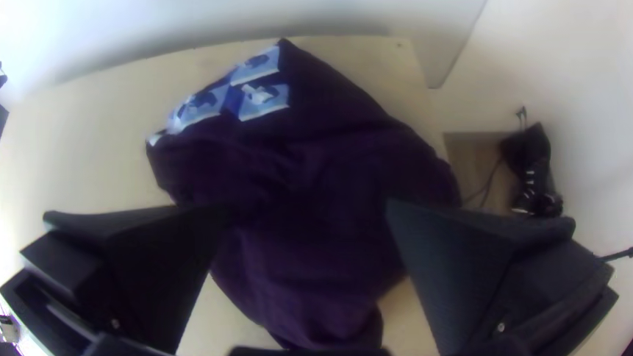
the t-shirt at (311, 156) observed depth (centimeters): 23
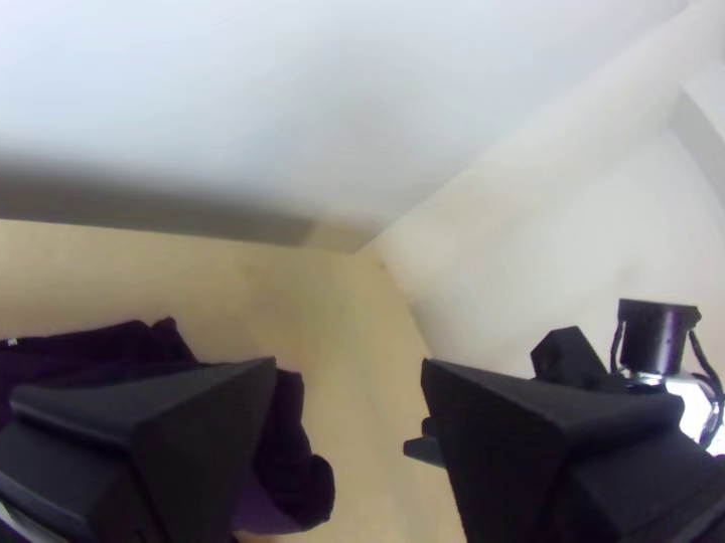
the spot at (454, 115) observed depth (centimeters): 62
